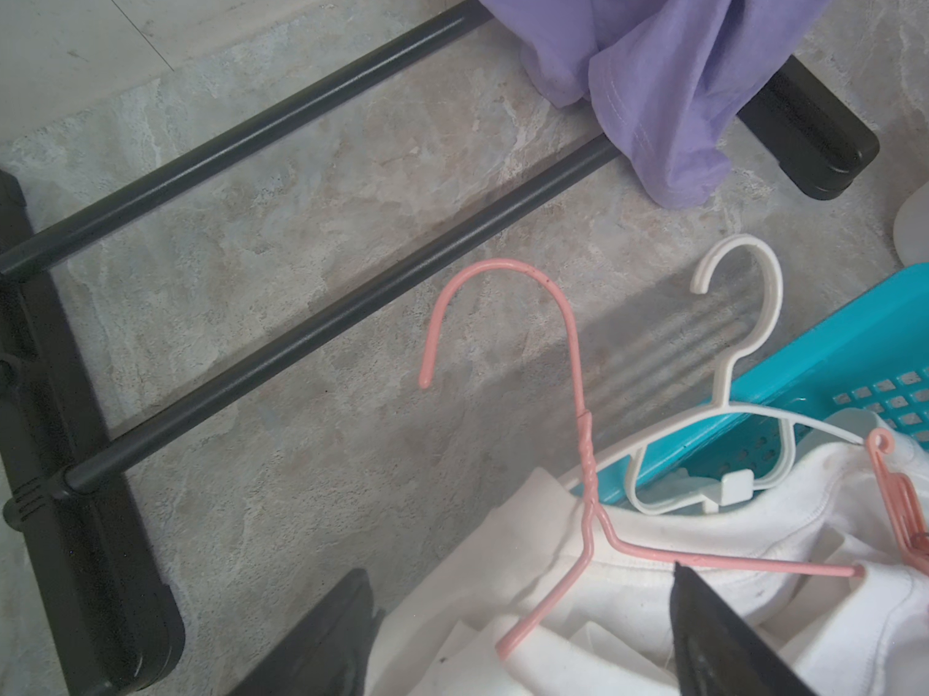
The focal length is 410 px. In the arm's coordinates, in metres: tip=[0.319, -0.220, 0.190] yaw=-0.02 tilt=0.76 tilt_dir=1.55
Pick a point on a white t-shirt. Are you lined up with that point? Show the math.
White t-shirt: pixel (856, 636)
Spot straight below the gripper: (524, 543)
Error right in the image ≈ 0.140 m
Error up in the image ≈ -0.040 m
Image right, in the arm's axes = (cos(yaw), sin(yaw)) = (cos(-0.02), sin(-0.02)) = (1.000, -0.020)
Image up, in the arm's axes = (-sin(yaw), cos(yaw)) = (0.020, 1.000)
Move = error right × image right + error up × image up = 0.140 × (1.000, -0.020) + (-0.040) × (0.020, 1.000) = (0.139, -0.043) m
New position = tip + move = (0.319, -0.220) + (0.139, -0.043) = (0.458, -0.263) m
Distance to move = √(0.139² + (-0.043)²) = 0.145 m
Lined up (within 0.02 m)? 0.145 ≥ 0.02, so no
